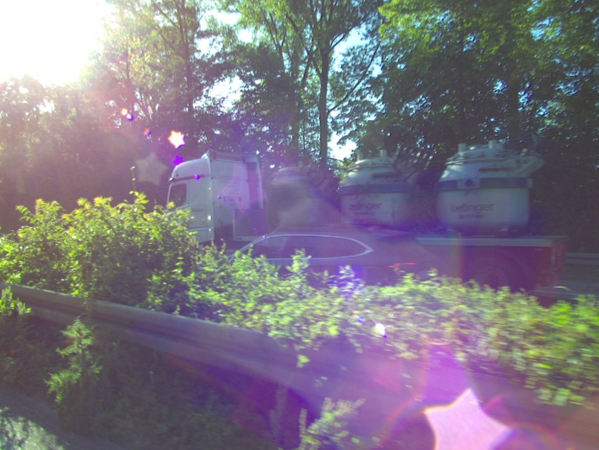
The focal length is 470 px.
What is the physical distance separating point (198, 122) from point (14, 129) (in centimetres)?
2385

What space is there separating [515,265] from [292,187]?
9.46m

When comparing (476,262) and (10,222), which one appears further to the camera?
(10,222)

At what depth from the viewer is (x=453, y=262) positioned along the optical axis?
21.5 feet

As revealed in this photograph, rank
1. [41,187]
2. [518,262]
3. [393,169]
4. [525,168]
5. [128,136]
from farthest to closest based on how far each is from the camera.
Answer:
1. [41,187]
2. [128,136]
3. [393,169]
4. [525,168]
5. [518,262]

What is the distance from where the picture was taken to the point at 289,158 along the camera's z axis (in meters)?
15.1

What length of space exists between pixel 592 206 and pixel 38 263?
965 cm

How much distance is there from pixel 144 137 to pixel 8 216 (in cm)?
1987

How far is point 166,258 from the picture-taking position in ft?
16.9

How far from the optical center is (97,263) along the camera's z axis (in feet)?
19.8

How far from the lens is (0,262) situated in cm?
624

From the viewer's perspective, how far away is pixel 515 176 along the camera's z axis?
412 inches

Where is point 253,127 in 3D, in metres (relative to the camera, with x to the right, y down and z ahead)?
(-3.03, -6.18, 30.17)

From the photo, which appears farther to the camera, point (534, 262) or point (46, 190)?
point (46, 190)

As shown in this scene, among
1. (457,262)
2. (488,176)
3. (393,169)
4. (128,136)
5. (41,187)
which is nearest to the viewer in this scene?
(457,262)

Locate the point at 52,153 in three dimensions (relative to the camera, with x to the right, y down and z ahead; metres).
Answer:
(-19.56, -5.52, 34.72)

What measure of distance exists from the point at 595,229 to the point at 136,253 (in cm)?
856

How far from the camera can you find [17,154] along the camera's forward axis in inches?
1559

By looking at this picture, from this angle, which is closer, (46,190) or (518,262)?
(518,262)

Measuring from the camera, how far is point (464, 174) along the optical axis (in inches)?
423

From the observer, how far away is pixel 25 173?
35.5 meters

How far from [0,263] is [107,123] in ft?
99.8

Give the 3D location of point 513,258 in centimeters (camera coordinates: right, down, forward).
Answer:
(263, 40, 625)
